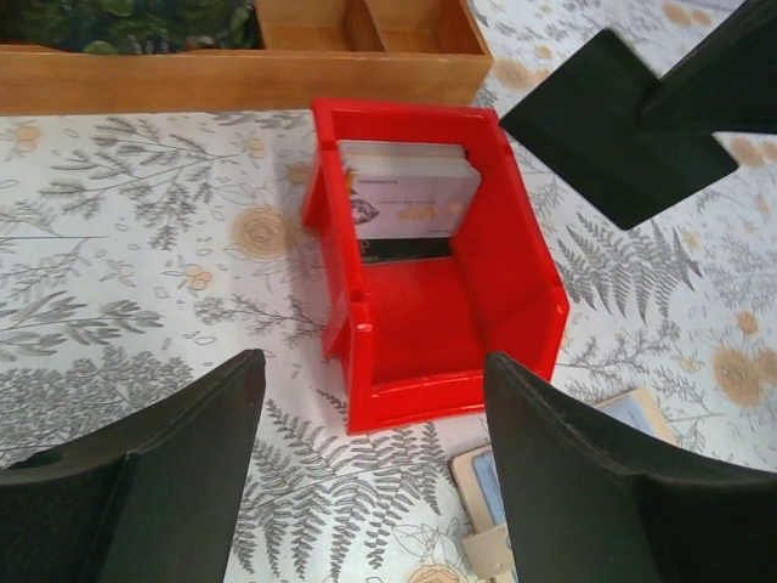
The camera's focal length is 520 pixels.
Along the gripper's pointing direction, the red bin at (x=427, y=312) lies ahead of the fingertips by 5 inches.
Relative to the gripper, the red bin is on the right.
